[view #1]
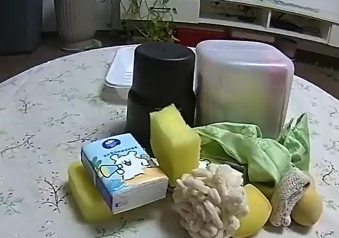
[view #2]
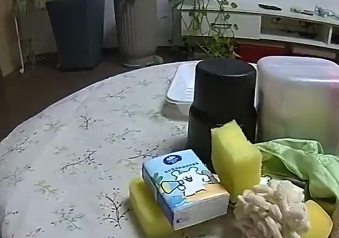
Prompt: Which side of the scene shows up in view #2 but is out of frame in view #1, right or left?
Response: left

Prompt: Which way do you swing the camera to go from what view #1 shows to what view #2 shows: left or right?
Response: left

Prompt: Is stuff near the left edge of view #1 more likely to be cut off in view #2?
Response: no

